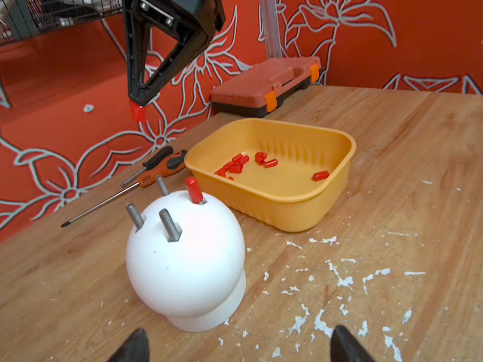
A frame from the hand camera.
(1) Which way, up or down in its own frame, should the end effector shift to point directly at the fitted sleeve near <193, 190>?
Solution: down
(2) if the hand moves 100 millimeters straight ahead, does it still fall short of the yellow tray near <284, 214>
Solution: yep
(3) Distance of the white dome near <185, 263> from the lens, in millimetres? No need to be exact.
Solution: approx. 220 millimeters
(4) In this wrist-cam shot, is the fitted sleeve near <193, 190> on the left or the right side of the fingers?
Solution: left
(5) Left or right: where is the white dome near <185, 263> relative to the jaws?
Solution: left
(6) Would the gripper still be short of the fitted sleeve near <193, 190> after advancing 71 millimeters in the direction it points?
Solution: yep
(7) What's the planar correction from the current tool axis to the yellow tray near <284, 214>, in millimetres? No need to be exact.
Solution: right by 58 millimeters, down by 83 millimeters
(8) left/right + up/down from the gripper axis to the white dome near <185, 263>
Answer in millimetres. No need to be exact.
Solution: left by 42 millimeters, down by 62 millimeters
